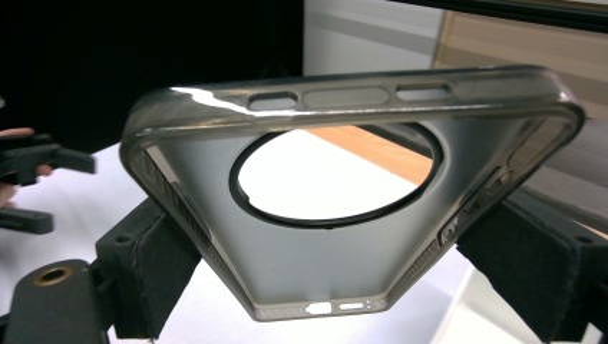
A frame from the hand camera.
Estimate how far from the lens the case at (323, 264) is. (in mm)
Depth: 101 mm.
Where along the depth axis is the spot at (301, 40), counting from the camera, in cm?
Close to 165.8 cm.
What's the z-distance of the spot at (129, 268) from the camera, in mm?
That's 64 mm.
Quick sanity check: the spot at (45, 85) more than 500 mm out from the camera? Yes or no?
yes
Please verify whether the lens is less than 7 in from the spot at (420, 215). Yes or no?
yes
